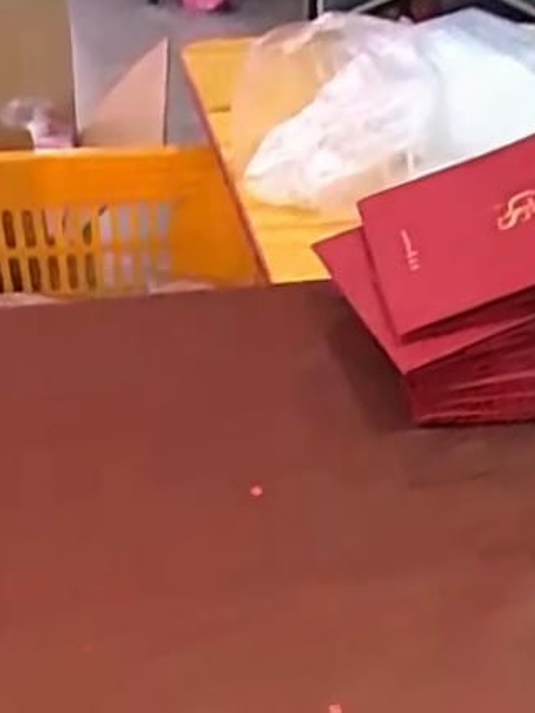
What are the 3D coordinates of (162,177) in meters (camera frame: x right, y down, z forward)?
(-0.110, -0.188, 1.100)

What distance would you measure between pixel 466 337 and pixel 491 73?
37.3 cm

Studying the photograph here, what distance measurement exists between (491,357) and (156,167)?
24.50 inches

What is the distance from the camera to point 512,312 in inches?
21.27

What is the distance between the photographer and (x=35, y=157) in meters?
1.048

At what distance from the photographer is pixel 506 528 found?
1.642ft

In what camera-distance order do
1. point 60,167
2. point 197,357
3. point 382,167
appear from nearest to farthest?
point 197,357 < point 382,167 < point 60,167

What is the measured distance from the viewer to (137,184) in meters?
1.103

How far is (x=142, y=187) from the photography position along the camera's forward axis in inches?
43.61

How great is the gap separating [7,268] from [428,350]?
72.1cm

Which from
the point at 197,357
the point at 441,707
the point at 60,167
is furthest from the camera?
the point at 60,167

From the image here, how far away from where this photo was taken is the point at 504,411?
0.560m

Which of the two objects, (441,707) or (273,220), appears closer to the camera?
(441,707)

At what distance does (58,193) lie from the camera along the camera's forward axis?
3.541 feet

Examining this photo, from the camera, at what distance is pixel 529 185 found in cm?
59.4

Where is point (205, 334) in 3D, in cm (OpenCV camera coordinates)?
(-3.7, -1.3, 61.4)

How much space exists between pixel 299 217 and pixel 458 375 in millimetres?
340

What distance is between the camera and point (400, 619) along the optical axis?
0.454 m

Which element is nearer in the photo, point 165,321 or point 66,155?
point 165,321

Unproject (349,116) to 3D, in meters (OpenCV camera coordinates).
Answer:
(0.069, -0.200, 0.871)

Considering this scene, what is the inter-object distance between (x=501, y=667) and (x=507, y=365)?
0.564ft

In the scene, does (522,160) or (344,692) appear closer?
(344,692)

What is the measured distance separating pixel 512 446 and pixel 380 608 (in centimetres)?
14.5
